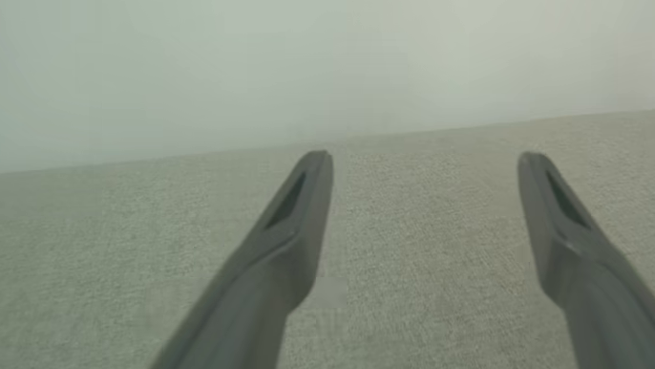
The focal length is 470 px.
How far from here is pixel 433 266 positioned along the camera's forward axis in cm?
21.9

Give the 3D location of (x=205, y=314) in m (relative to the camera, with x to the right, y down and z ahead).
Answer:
(-0.017, 0.018, 0.071)

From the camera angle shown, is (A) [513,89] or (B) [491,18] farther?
(A) [513,89]

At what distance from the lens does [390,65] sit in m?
0.515

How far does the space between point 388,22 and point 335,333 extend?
387 millimetres

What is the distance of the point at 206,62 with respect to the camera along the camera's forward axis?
0.478m

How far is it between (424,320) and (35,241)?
0.194m

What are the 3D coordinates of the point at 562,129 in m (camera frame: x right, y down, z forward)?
(0.201, -0.047, 0.366)

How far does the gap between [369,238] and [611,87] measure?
0.542m

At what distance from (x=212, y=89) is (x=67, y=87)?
127mm

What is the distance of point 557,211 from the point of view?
0.078m

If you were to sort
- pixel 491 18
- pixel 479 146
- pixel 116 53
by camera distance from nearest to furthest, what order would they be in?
pixel 479 146 → pixel 116 53 → pixel 491 18

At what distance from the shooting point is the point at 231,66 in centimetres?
48.4

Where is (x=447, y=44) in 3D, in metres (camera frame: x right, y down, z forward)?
(0.139, -0.163, 0.514)

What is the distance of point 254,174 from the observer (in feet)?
1.020

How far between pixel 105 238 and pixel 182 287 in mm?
61

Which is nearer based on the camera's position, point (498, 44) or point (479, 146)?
point (479, 146)

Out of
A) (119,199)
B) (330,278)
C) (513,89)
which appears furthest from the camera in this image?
(513,89)

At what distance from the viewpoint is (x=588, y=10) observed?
0.524 m

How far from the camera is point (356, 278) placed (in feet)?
0.706

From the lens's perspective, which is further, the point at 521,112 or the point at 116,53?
the point at 521,112

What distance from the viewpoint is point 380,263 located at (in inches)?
8.80

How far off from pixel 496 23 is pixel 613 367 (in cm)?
52.7
